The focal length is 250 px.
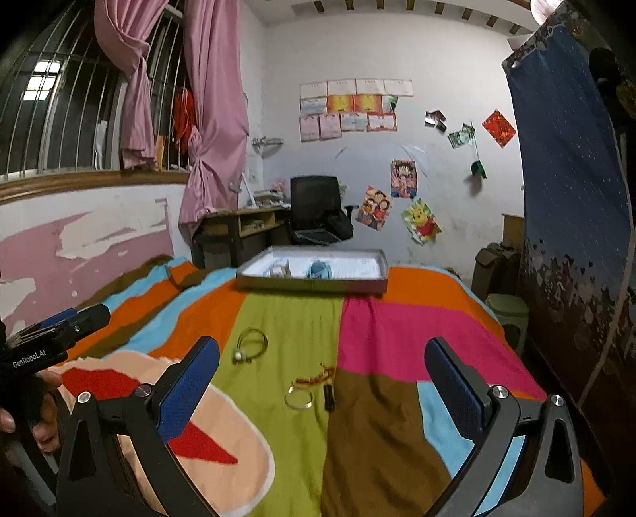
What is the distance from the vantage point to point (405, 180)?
211.1 centimetres

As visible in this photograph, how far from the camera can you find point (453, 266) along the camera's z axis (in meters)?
2.205

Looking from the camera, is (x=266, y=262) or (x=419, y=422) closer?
(x=419, y=422)

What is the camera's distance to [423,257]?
2257mm

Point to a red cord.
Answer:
(314, 377)

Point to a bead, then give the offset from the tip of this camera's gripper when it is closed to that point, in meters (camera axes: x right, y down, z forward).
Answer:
(249,345), offset (-0.133, 0.110, 0.305)

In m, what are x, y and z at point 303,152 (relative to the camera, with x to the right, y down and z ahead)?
(-0.163, -1.157, 2.255)

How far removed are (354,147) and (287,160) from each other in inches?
27.26

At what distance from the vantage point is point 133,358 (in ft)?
1.224

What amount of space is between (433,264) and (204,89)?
99.07 inches

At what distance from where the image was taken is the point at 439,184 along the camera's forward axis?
2037 millimetres

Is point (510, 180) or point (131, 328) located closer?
point (131, 328)

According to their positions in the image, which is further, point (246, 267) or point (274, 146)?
point (274, 146)

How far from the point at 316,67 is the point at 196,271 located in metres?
2.405

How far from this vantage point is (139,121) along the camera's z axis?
0.774 metres

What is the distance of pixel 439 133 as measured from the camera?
189.8 cm

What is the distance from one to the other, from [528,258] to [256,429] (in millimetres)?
1313

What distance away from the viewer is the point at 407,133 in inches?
77.96

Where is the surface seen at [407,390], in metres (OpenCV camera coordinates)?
(0.135, 0.189, 0.326)
